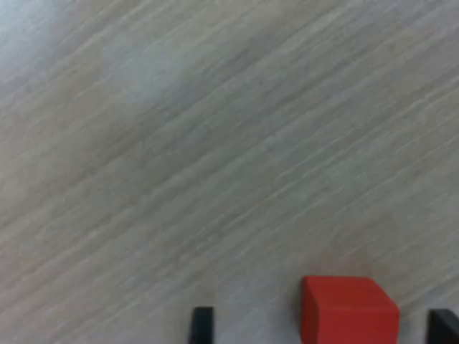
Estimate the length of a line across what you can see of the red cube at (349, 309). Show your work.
Actual span ~ 3.3 cm
Edge pixels: (303, 309), (398, 309)
Apparent span = 398 - 303 = 95 px
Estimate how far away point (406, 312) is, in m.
0.166
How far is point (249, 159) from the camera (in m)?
0.155
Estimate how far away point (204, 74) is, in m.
0.150
